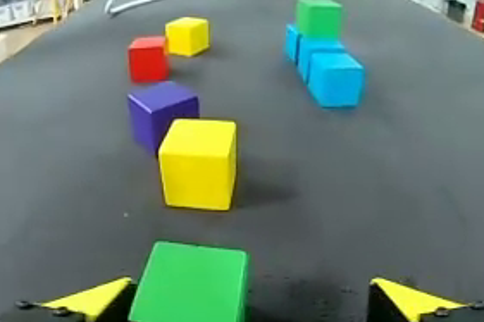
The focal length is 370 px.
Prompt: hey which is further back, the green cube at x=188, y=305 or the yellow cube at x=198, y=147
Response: the yellow cube

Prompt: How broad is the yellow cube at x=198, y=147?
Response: 3.2cm

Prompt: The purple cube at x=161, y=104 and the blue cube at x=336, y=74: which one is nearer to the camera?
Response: the purple cube

